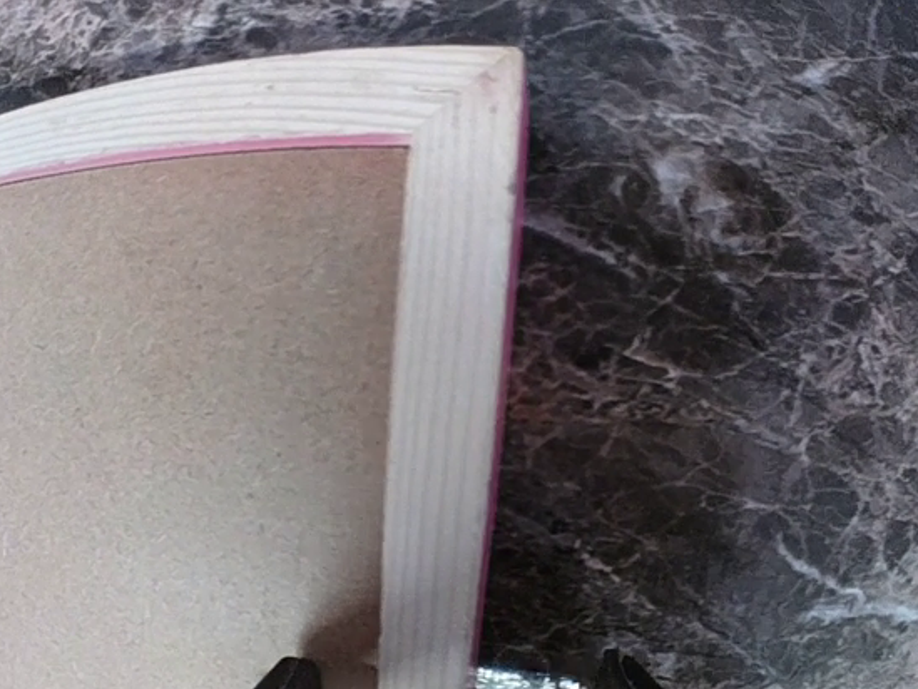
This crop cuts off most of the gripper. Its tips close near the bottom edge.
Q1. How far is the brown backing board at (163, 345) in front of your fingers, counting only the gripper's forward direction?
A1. 2.6 centimetres in the pointing direction.

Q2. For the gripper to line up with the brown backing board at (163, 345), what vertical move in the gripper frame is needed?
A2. Jog 5.5 centimetres up.

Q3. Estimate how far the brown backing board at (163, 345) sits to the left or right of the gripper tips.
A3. Should be 5.3 centimetres to the left.

